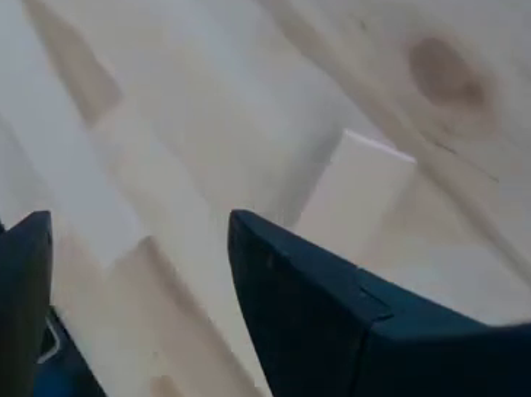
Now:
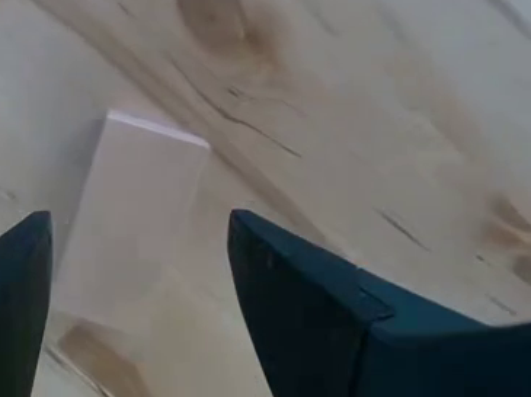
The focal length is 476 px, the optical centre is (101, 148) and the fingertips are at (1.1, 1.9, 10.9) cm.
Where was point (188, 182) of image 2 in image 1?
[391, 189]
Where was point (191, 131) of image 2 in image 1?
[406, 152]
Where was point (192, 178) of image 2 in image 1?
[396, 186]
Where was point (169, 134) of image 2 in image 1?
[387, 150]
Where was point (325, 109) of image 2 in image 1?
[527, 149]
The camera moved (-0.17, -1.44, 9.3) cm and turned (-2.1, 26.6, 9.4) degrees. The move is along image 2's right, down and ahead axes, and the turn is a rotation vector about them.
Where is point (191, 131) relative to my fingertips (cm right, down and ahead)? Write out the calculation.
Match in image 1: (406, 152)
Lens distortion: too large to triangulate
Depth ≈ 14.0 cm
Right of the camera = (x - centre x) × depth / focal length = (191 - 101) × 14.0 / 476 = 2.6 cm
Down from the camera = (y - centre y) × depth / focal length = (131 - 148) × 14.0 / 476 = -0.5 cm
Offset = (right, down, depth) - fingertips = (2.6, -0.5, 14.0) - (1.1, 1.9, 10.9) = (1.5, -2.4, 3.1) cm
Is that point where the fingertips would close? no
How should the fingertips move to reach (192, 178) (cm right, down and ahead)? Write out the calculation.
Match in image 1: (396, 186)
Lens distortion: too large to triangulate
Depth ≈ 13.1 cm
Right of the camera = (x - centre x) × depth / focal length = (192 - 101) × 13.1 / 476 = 2.5 cm
Down from the camera = (y - centre y) × depth / focal length = (178 - 148) × 13.1 / 476 = 0.8 cm
Offset = (right, down, depth) - fingertips = (2.5, 0.8, 13.1) - (1.1, 1.9, 10.9) = (1.4, -1.1, 2.2) cm
Is that point where the fingertips would close? no
